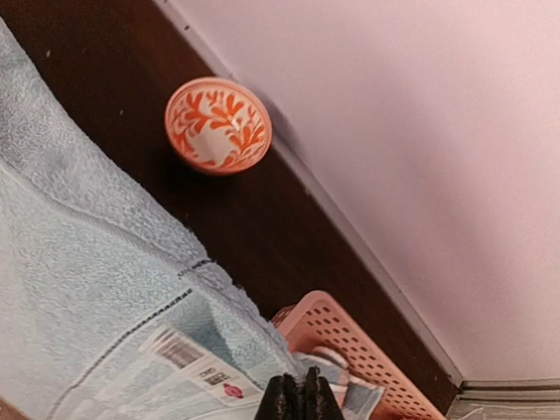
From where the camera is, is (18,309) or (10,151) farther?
(18,309)

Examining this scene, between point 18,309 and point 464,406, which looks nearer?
point 18,309

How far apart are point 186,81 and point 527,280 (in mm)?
477

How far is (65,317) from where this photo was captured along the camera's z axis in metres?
0.161

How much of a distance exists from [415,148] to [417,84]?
6.9cm

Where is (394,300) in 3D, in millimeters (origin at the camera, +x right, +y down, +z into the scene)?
(157, 125, 441)

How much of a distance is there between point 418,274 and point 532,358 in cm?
21.8

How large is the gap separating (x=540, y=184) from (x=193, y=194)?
0.354 m

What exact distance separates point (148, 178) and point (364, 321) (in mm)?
308

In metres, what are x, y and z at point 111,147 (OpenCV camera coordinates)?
(-0.183, -0.067, 0.337)

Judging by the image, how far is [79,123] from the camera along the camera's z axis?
1.071ft

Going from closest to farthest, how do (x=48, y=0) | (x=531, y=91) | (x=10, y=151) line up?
(x=10, y=151)
(x=531, y=91)
(x=48, y=0)

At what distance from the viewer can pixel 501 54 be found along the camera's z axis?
0.221 metres

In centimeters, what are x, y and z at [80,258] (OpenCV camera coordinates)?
(-10.0, 2.4, 15.0)

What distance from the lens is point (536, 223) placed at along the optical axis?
274mm

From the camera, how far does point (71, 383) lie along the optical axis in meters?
0.171

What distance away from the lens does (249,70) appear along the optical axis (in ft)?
1.378

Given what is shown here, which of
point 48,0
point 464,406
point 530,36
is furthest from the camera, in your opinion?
point 464,406

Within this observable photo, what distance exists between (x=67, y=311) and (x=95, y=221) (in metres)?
0.063

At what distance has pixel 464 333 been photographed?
1.371ft

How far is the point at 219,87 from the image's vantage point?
35.8cm

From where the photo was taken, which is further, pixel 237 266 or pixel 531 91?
pixel 237 266

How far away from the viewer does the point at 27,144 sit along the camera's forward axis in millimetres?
142
